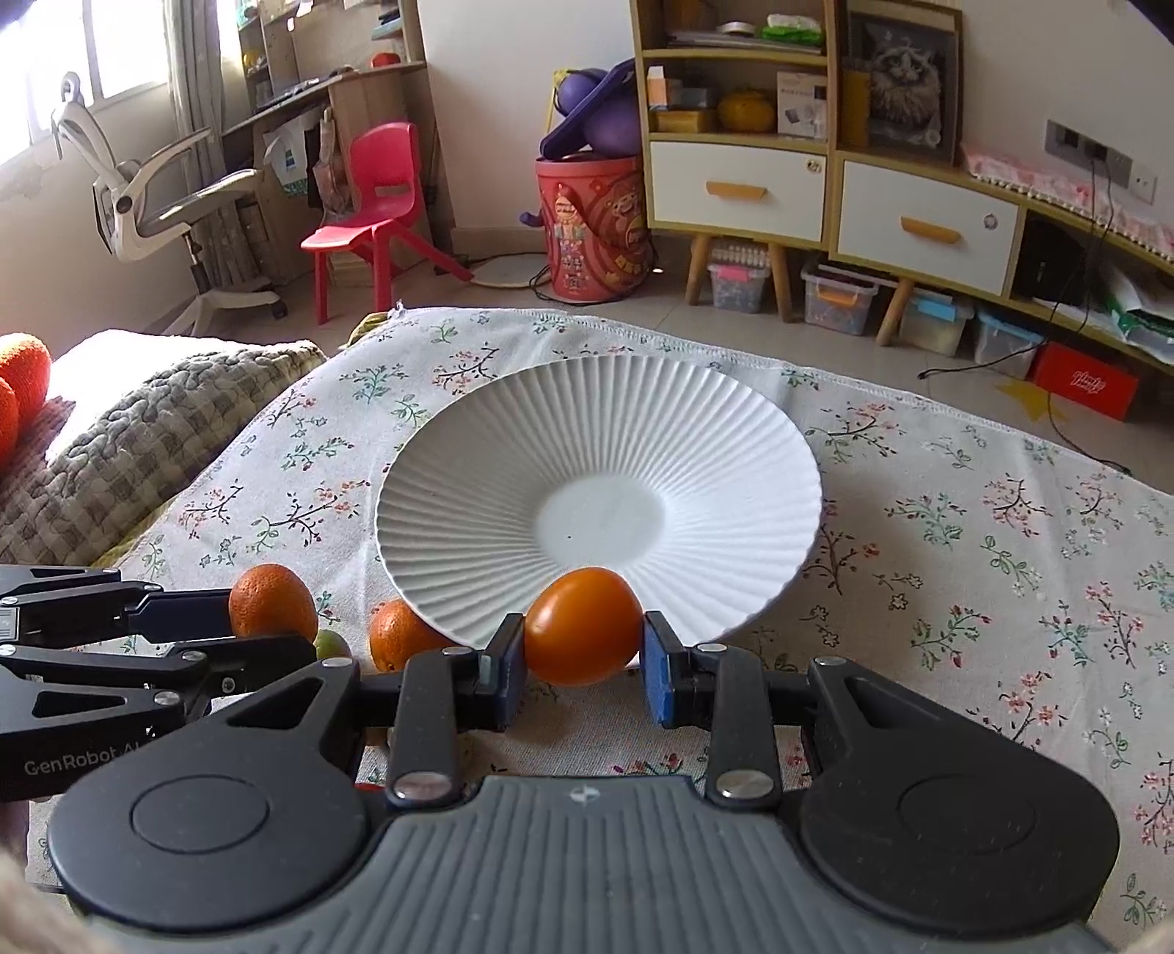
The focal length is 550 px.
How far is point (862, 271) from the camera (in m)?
0.960
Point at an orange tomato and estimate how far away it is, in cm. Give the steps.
Pixel: (585, 624)
Edge pixels: (583, 569), (583, 685)
Size in the image = 685 - 569 = 116 px
Real size ≈ 2.9 cm
Distance = focal length × real size / size in the image = 550 × 2.9 / 116 = 13.8 cm
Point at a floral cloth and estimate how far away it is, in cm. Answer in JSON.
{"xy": [996, 571], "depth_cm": 23.4}
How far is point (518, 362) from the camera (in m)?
0.400
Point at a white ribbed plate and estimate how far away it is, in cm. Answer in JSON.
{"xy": [662, 472], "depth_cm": 29.1}
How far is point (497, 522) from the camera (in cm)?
27.2
